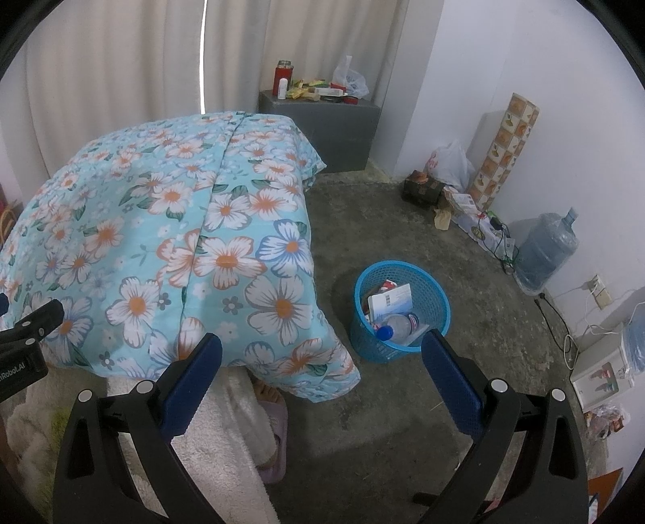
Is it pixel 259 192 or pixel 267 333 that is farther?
pixel 259 192

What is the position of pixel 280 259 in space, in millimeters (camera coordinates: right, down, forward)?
(-39, -6, 243)

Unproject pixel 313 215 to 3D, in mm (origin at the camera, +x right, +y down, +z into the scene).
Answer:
(-26, -213, 1039)

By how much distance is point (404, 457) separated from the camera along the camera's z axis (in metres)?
0.49

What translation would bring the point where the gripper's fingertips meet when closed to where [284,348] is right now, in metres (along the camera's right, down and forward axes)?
(-0.031, 0.032, 0.068)

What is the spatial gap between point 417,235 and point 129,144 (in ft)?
3.63

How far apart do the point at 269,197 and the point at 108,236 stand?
215 millimetres

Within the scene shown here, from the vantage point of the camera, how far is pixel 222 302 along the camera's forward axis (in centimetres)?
20.1

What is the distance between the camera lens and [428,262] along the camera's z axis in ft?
3.16

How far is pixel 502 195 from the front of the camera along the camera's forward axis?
1.14m

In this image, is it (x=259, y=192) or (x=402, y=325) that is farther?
(x=402, y=325)

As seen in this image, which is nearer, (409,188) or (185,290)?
(185,290)

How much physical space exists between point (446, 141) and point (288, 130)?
119.2cm

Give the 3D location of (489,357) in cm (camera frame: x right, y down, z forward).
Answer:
(62.2, 33.4, 70.9)

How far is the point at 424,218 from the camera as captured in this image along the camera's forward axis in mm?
1153

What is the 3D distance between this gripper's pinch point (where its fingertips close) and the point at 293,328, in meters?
0.08

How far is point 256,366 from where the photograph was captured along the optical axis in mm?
198

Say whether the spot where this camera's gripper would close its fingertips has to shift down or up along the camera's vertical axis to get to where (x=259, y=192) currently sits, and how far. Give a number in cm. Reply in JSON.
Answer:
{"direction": "up", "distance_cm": 13.1}

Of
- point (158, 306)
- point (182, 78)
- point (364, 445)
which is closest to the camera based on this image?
point (158, 306)

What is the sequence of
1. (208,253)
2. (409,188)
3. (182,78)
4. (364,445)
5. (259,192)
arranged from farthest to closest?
(409,188), (182,78), (364,445), (259,192), (208,253)

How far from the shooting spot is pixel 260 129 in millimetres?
451

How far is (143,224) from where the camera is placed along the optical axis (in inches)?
9.21

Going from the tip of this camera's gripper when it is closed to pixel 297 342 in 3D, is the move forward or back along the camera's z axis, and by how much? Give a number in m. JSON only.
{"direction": "forward", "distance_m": 0.078}

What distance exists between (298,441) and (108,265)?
566mm

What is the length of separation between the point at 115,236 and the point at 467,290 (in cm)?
109.6

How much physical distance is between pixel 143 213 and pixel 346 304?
2.113ft

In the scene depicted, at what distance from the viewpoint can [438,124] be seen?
1.10 m
